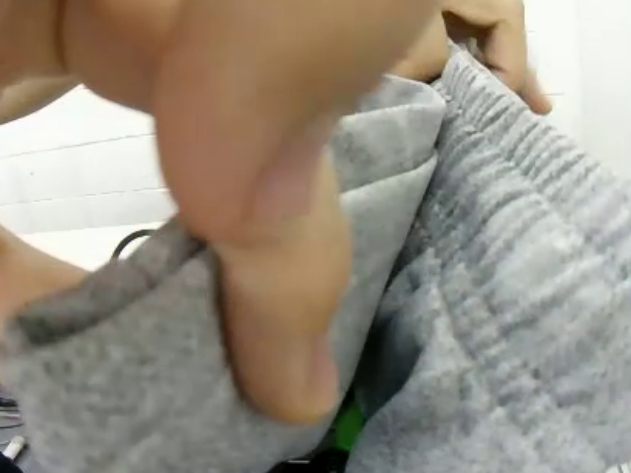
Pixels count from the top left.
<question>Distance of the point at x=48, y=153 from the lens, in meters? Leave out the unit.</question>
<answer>1.87</answer>
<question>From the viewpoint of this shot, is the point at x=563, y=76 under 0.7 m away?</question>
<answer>No.</answer>
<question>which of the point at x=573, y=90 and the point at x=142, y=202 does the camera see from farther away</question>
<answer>point at x=142, y=202</answer>
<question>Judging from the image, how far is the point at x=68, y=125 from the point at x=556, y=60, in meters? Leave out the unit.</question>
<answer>1.64</answer>
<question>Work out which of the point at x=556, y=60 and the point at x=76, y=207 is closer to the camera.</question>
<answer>point at x=556, y=60</answer>
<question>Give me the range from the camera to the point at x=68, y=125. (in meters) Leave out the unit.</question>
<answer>1.82</answer>
